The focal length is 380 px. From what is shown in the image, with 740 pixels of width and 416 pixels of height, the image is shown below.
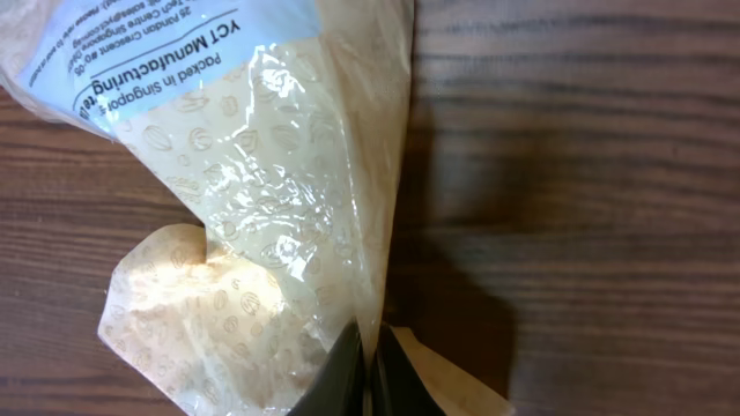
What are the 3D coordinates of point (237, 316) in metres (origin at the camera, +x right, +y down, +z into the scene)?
(-0.039, 0.033, 0.114)

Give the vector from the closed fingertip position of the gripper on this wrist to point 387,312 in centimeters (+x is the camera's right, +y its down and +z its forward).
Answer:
(0.8, 0.4, 4.4)

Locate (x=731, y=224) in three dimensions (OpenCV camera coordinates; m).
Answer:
(0.103, 0.005, 0.105)

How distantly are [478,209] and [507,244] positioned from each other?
0.01 metres

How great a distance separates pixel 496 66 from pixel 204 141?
0.285 feet

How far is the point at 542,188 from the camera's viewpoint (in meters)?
0.12

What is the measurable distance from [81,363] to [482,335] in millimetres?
201

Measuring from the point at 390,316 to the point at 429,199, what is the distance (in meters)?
0.05

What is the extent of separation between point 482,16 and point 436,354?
0.11 m

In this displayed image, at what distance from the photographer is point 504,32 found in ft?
0.35

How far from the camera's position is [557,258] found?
0.390 feet

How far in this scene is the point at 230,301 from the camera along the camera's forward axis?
115 mm

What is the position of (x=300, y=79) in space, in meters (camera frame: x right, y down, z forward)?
(-0.017, -0.032, 0.094)

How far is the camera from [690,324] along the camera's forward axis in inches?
4.47

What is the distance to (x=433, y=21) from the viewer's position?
111 millimetres

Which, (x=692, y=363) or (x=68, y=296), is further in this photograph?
(x=68, y=296)

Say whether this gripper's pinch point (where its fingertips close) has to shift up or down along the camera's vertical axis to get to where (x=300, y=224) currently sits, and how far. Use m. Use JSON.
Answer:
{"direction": "up", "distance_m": 0.030}

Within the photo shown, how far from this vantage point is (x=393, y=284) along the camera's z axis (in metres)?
0.14

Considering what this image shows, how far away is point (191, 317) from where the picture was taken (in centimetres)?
11.9

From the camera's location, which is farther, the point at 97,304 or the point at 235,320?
the point at 97,304

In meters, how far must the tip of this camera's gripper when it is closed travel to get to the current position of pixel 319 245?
0.03

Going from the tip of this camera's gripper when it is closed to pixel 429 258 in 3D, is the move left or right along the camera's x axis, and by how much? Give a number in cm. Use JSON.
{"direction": "right", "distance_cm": 2.2}

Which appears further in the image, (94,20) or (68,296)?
(68,296)

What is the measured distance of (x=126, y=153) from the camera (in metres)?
0.15

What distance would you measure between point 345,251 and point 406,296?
0.155 feet
